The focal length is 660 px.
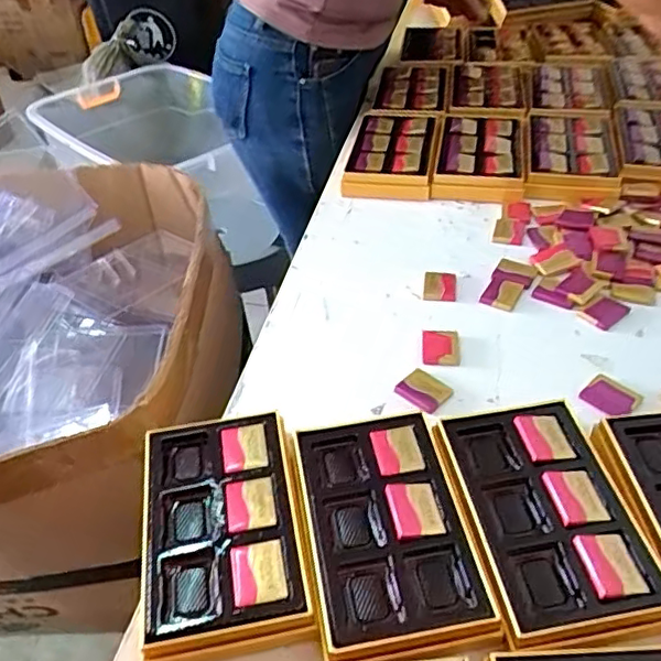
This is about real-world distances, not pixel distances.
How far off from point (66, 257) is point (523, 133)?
2.060ft

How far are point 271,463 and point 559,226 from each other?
17.11 inches

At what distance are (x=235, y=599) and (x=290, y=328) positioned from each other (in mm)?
291

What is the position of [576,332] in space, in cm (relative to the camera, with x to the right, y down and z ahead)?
(22.5, 0.2, 60.1)

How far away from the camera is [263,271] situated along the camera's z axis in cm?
127.0

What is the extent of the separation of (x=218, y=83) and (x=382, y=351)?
1.877ft

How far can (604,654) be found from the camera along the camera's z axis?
0.363 m

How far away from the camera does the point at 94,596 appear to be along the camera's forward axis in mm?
755

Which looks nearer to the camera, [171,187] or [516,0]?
[171,187]

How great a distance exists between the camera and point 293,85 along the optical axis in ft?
3.018

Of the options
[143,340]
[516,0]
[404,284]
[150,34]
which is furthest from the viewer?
[150,34]

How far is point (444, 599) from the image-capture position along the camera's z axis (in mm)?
397

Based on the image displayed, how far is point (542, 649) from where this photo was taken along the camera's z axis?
1.207 ft

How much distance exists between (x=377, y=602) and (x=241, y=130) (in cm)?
74.8

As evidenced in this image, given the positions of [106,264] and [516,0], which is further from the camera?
[516,0]

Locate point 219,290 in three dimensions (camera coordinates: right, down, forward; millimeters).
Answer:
(-166, -60, 984)

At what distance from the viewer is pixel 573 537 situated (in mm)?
414

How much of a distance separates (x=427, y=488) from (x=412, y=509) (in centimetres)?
2.0

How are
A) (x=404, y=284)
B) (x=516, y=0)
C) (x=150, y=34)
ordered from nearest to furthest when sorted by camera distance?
(x=404, y=284), (x=516, y=0), (x=150, y=34)

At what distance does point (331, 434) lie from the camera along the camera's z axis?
48.7cm

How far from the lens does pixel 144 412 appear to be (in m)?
0.590

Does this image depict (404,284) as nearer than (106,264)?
Yes

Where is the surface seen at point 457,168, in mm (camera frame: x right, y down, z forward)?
(155, -198, 799)
